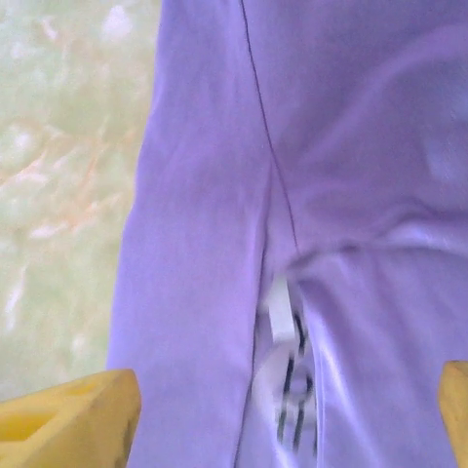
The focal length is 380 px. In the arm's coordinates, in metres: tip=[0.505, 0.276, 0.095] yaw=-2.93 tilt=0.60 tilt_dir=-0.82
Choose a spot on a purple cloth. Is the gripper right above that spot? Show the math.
Purple cloth: at (376, 145)
Spot straight below the gripper: (348, 328)
Error right in the image ≈ 0.016 m
Error up in the image ≈ 0.079 m
Image right, in the arm's axes = (cos(yaw), sin(yaw)) = (cos(-2.93), sin(-2.93)) = (-0.978, -0.210)
Image up, in the arm's axes = (-sin(yaw), cos(yaw)) = (0.210, -0.978)
Move = error right × image right + error up × image up = 0.016 × (-0.978, -0.210) + 0.079 × (0.210, -0.978) = (0.001, -0.081) m
Goal = tip + move = (0.505, 0.276) + (0.001, -0.081) = (0.506, 0.195) m
Length of the move = √(0.001² + (-0.081)²) = 0.081 m
Lined up (within 0.02 m)? 0.081 ≥ 0.02, so no
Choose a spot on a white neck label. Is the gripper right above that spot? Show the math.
White neck label: at (281, 312)
Spot straight below the gripper: (348, 328)
Error right in the image ≈ -0.031 m
Error up in the image ≈ 0.007 m
Image right, in the arm's axes = (cos(yaw), sin(yaw)) = (cos(-2.93), sin(-2.93)) = (-0.978, -0.210)
Image up, in the arm's axes = (-sin(yaw), cos(yaw)) = (0.210, -0.978)
Move = error right × image right + error up × image up = -0.031 × (-0.978, -0.210) + 0.007 × (0.210, -0.978) = (0.032, 0.000) m
Goal = tip + move = (0.505, 0.276) + (0.032, 0.000) = (0.537, 0.276) m
Length of the move = √(0.032² + 0.000²) = 0.032 m
Lined up (within 0.02 m)? 0.032 ≥ 0.02, so no
